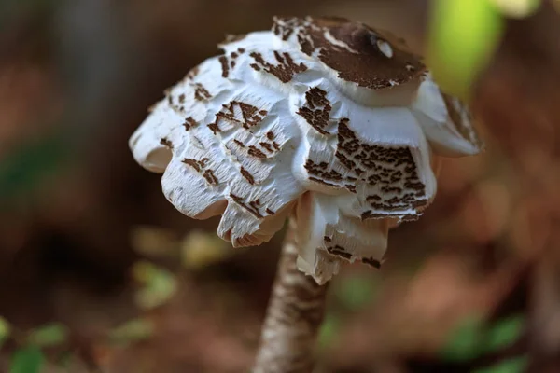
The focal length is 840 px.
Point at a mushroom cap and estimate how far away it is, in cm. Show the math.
Position in the image: (306, 138)
Endpoints: (130, 144), (474, 135)
Span in pixels = sqrt((474 - 130)^2 + (144 - 135)^2) = 344 px
Real span ≈ 8.7 cm
Depth = focal length * real span / span in pixels = 840 * 8.7 / 344 = 21.2 cm
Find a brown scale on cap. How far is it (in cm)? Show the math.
Position in the image: (355, 50)
Endpoints: (274, 20), (420, 75)
Span in pixels = sqrt((420 - 274)^2 + (75 - 20)^2) = 156 px
Real span ≈ 4.2 cm
Depth = focal length * real span / span in pixels = 840 * 4.2 / 156 = 22.6 cm
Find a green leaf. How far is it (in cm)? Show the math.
Position in the image: (153, 284)
Endpoints: (146, 261), (160, 305)
Span in pixels = sqrt((160 - 146)^2 + (305 - 261)^2) = 46 px
Real span ≈ 1.8 cm
Depth = focal length * real span / span in pixels = 840 * 1.8 / 46 = 32.9 cm
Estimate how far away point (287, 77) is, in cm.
21.4
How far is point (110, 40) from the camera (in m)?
0.432
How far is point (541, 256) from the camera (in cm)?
38.1
